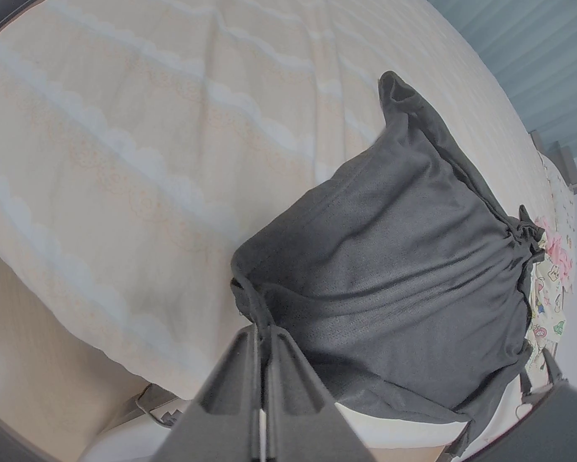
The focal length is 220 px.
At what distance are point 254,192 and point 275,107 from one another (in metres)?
0.070

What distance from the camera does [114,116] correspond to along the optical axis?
0.101 m

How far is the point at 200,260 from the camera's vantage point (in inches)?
4.48

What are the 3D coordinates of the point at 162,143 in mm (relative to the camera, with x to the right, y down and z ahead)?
(-76, -53, 112)

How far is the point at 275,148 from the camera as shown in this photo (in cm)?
14.1

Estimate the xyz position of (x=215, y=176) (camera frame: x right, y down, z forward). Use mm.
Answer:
(-44, -33, 123)

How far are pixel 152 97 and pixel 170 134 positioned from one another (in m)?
0.034

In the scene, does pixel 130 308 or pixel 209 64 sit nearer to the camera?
pixel 130 308

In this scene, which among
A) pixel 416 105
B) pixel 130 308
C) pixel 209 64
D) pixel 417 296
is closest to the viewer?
pixel 130 308

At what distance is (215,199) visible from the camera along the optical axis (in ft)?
0.398

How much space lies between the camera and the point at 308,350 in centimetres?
12.3

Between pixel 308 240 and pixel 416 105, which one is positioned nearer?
pixel 308 240

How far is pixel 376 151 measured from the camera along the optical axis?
163 mm

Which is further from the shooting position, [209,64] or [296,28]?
[296,28]

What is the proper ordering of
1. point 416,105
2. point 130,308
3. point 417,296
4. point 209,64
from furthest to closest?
point 416,105
point 417,296
point 209,64
point 130,308

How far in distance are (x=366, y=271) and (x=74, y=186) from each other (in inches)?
7.55

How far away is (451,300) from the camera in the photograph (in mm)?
176

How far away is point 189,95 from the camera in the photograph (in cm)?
12.2

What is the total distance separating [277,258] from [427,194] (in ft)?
0.498

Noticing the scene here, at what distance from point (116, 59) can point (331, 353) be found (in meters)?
0.260

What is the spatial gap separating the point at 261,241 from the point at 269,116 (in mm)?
90

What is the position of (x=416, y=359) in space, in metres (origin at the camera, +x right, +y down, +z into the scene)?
(0.111, 0.109, 0.157)

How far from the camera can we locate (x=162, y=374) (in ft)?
0.334
